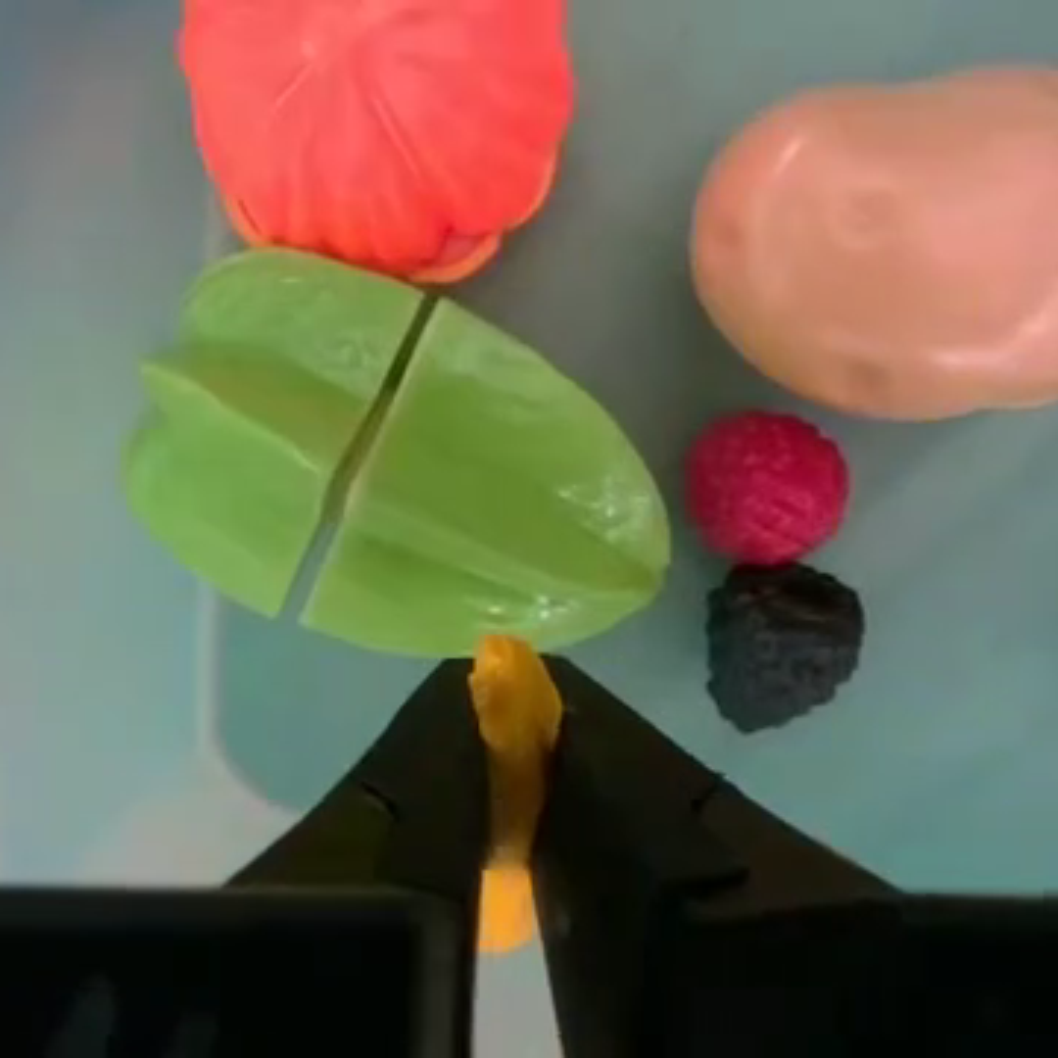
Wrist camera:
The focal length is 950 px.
### How wide is the green fruit at column 498, row 527 from the gripper's point of view?
a: 5 centimetres
b: 1 centimetre
c: 2 centimetres
d: 9 centimetres
a

### longest dimension the green fruit at column 498, row 527
a: 7 centimetres
b: 13 centimetres
a

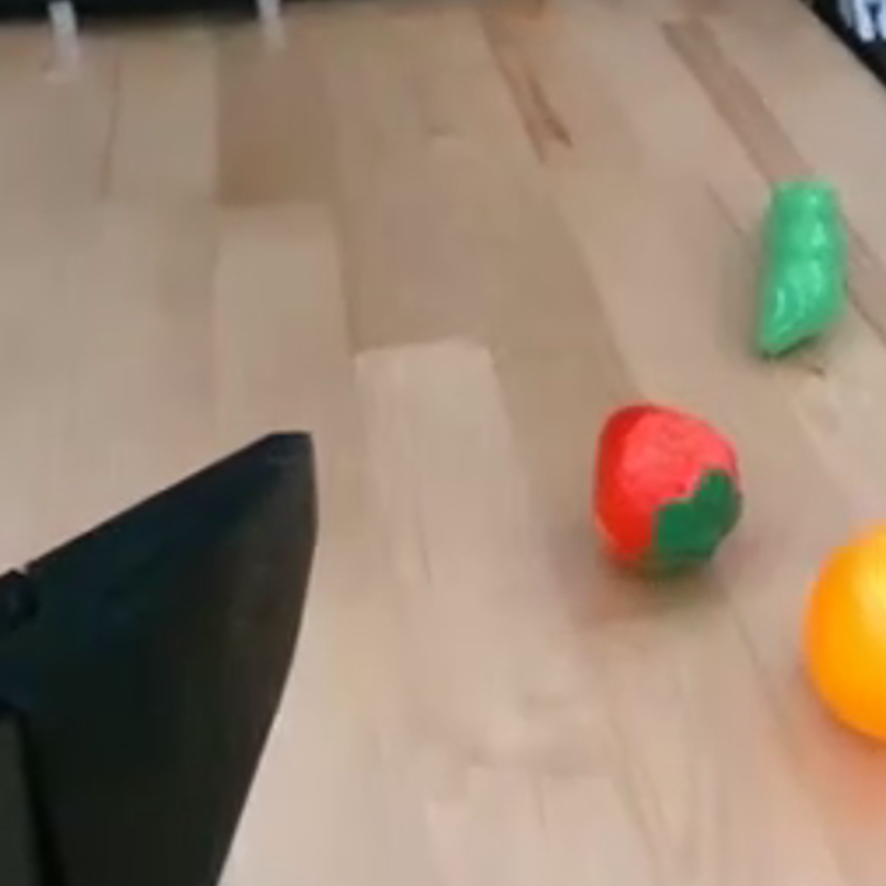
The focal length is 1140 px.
### How wide is the red toy strawberry from the gripper's point of view?
a: 4 centimetres
b: 2 centimetres
a

